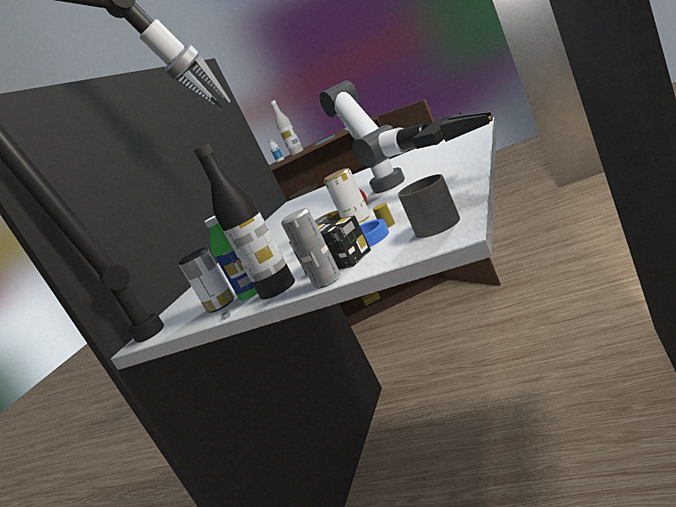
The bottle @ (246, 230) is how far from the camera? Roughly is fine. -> Roughly 1.0 m
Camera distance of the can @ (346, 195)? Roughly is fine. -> Roughly 1.2 m
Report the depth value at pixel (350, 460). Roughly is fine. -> Roughly 1.8 m
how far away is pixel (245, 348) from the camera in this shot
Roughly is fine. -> Roughly 1.5 m
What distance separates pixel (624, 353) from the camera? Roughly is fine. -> Roughly 1.8 m
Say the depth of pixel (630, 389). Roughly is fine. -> Roughly 1.6 m
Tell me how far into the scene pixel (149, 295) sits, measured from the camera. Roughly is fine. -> Roughly 1.3 m
